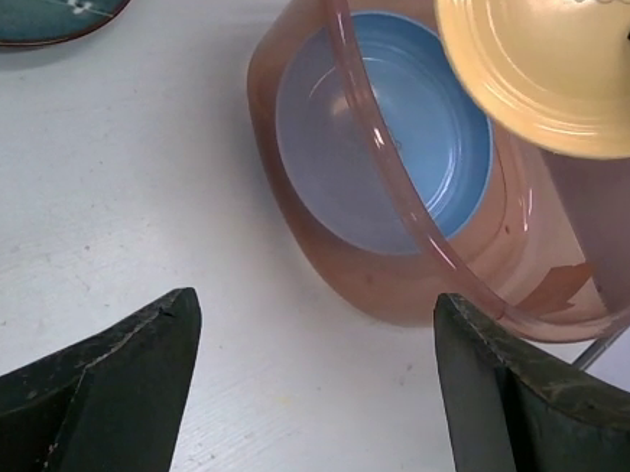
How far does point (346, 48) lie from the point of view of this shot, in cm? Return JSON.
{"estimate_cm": 31.4}
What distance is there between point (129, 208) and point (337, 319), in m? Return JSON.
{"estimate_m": 0.182}
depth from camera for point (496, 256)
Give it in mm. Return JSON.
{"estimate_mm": 587}
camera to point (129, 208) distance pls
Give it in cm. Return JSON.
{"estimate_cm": 38.4}
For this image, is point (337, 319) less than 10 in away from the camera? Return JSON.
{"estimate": false}
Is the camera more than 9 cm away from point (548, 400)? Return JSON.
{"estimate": false}
